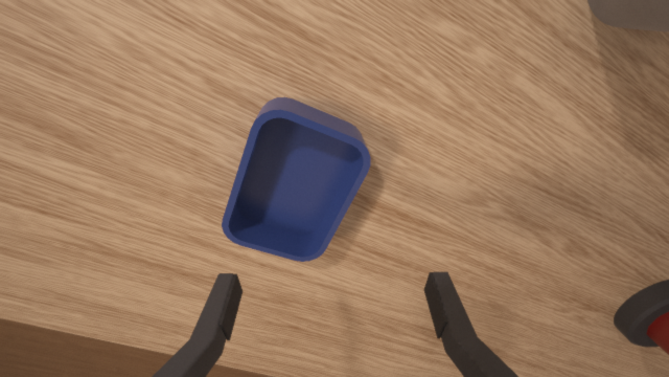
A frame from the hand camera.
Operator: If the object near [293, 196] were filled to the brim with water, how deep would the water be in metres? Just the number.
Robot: 0.026
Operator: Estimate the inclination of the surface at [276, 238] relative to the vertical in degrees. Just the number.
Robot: 0
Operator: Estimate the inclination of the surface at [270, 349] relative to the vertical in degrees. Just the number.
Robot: 90
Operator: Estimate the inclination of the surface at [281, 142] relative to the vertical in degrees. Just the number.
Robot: 90
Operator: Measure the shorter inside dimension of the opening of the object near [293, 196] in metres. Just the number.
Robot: 0.066
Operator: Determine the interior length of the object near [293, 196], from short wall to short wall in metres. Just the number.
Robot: 0.094
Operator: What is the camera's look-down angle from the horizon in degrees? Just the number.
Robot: 60
